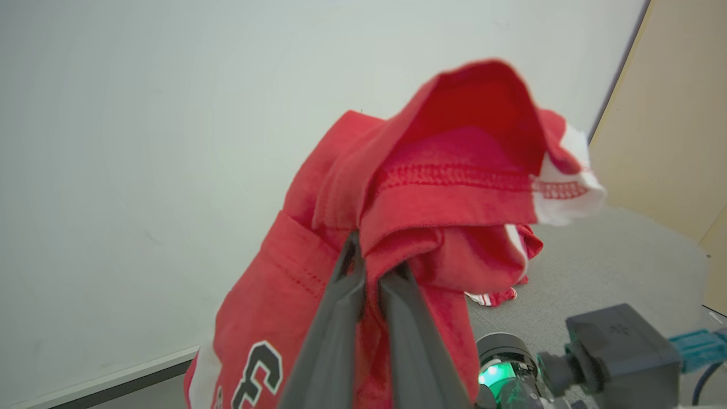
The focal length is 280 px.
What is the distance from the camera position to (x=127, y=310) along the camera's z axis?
1.592ft

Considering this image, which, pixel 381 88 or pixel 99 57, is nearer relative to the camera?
pixel 99 57

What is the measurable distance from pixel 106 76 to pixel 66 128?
0.087 meters

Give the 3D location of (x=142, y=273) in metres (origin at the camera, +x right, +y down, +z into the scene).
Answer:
(-0.391, 0.098, 0.477)

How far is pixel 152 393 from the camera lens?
0.570 metres

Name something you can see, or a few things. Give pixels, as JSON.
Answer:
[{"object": "clothing", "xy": [443, 188]}]

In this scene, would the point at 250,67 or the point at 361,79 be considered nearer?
the point at 250,67

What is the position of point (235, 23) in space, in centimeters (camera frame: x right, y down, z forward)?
(-19.4, -29.6, 40.6)

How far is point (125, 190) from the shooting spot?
41.2 cm

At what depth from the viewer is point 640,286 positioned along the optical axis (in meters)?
0.566

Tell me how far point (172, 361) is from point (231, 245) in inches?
11.67

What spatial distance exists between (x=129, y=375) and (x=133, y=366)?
22 mm

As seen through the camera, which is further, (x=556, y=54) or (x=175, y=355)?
(x=556, y=54)

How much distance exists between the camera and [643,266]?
0.637 meters

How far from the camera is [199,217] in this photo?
0.494m

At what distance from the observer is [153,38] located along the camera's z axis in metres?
0.359

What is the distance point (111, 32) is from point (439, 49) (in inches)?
24.14

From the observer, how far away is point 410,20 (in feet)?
1.854
